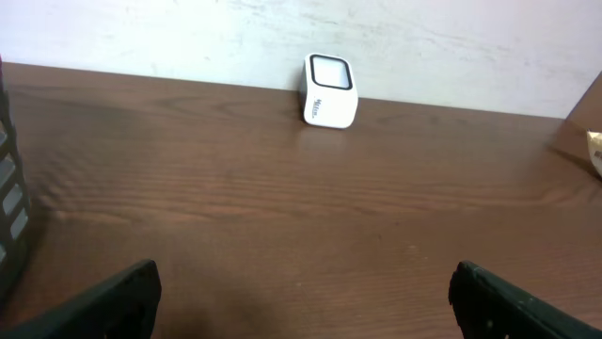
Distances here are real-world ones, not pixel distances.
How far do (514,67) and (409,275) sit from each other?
2.217ft

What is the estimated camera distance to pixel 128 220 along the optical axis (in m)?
0.286

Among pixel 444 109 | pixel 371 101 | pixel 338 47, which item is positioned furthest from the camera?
pixel 444 109

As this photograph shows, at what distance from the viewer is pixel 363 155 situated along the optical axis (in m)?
0.476

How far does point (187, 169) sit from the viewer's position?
36.3cm

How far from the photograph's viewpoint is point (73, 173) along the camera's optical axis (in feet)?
1.040

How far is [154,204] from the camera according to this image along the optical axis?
309 millimetres

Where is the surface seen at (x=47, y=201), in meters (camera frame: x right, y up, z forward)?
(-0.239, -0.030, 0.282)

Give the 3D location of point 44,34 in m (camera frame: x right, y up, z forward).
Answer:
(-0.397, 0.208, 0.465)

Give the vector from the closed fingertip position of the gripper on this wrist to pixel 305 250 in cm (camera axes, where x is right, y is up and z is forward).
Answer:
(0.3, -4.7, 20.9)

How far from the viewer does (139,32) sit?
0.492 m

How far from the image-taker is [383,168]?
0.458 meters

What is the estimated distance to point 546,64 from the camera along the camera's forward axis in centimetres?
74.5

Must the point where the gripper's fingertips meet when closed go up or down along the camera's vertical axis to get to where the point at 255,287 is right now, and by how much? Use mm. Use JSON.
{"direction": "down", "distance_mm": 67}

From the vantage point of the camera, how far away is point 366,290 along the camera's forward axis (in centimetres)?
28.2

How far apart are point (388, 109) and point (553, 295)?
1.397ft

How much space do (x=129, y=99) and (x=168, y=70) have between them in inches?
4.24

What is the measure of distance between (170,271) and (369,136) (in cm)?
38.7

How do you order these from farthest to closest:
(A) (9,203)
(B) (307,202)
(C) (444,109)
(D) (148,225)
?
1. (C) (444,109)
2. (B) (307,202)
3. (D) (148,225)
4. (A) (9,203)

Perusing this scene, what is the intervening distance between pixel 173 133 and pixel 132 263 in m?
0.207

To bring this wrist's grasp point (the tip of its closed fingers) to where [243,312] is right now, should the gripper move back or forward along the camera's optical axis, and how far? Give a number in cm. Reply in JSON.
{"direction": "forward", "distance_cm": 14.6}

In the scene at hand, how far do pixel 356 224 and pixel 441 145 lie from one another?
1.019 feet

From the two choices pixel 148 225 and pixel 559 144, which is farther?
pixel 559 144

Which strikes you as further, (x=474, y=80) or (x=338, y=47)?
(x=474, y=80)

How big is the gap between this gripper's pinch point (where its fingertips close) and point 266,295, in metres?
0.180

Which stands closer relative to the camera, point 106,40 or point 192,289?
point 192,289

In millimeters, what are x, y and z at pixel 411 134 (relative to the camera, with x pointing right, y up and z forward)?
(204, 68, 574)
